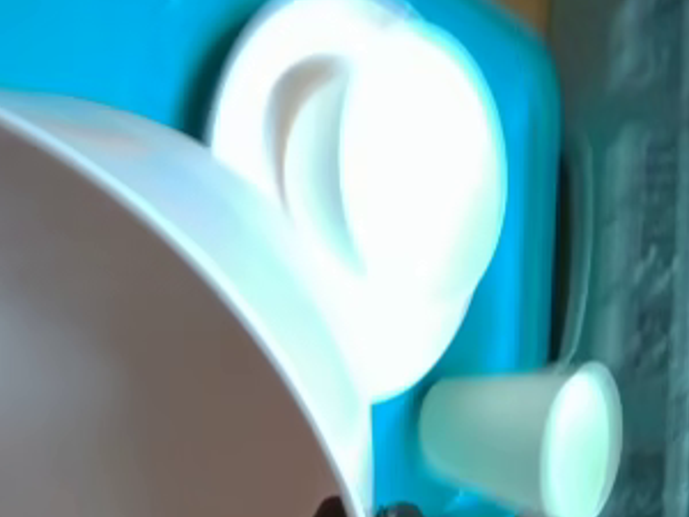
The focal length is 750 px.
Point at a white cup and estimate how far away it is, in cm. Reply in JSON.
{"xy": [517, 430], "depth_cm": 35.1}
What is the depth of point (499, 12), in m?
0.444
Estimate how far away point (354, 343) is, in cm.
33.8
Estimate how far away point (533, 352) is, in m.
0.475
